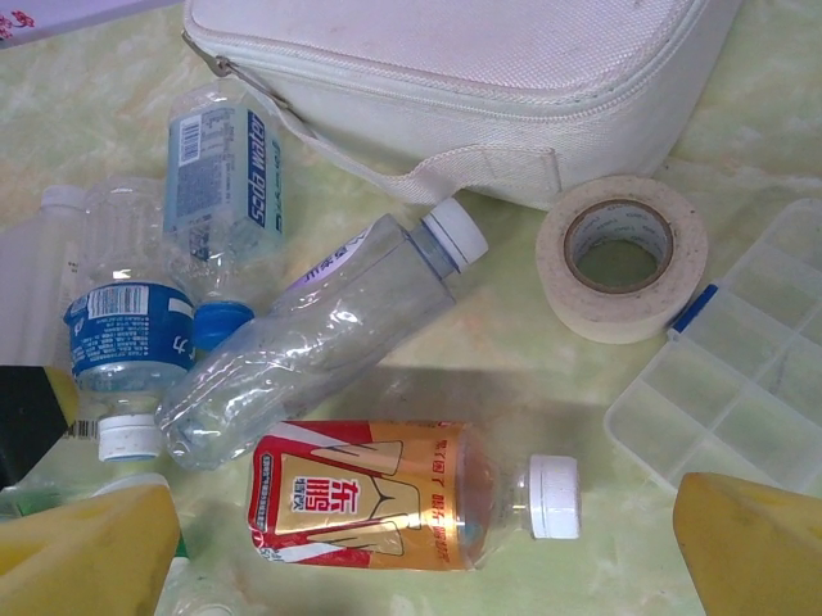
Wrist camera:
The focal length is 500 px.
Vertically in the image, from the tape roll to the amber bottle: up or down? Down.
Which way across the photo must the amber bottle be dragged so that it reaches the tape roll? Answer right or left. Right.
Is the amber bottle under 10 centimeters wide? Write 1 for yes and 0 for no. 1
